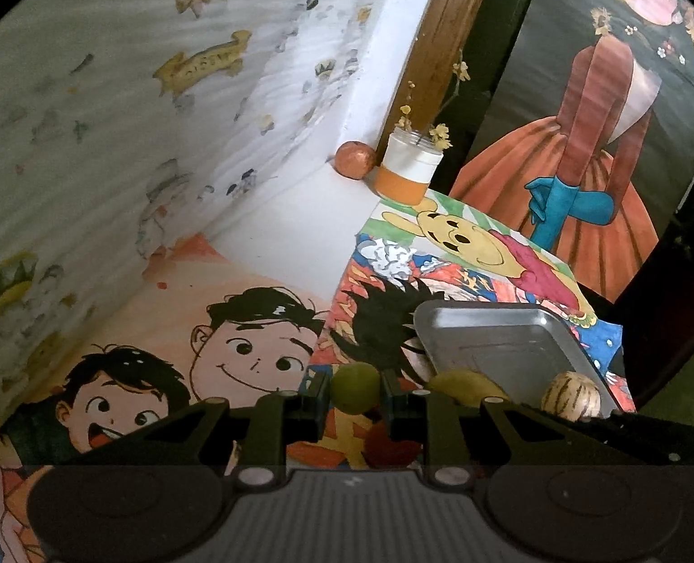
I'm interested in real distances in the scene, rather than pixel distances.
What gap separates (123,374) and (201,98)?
6.34 inches

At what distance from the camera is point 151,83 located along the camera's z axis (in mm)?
111

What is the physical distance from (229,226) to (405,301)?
0.594ft

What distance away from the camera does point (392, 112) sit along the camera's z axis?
507 mm

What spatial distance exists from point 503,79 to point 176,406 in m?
0.805

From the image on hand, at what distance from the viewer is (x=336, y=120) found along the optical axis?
1.617ft

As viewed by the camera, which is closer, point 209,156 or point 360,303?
point 209,156

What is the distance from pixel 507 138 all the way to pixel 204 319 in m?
0.734

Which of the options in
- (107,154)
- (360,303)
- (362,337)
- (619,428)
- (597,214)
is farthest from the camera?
(597,214)

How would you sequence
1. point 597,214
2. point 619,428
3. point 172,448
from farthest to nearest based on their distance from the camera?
point 597,214, point 619,428, point 172,448

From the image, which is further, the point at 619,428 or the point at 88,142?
the point at 619,428

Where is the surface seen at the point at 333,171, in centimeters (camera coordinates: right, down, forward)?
(-2.3, -17.6, 51.5)

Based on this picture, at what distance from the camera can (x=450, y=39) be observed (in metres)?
0.418

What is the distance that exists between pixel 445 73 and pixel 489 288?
36.7 centimetres

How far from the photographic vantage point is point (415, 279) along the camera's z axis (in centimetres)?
33.6

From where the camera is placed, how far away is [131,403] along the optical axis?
0.147 metres

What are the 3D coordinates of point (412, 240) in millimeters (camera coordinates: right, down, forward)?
(80, -51, 405)

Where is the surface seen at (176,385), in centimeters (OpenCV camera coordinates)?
(-9.9, 5.9, 16.9)

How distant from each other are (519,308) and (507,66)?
589 millimetres

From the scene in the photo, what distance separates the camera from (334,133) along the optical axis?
0.512 m

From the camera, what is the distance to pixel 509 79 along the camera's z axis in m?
0.579

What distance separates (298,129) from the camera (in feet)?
0.987

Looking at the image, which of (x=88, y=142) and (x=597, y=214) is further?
(x=597, y=214)
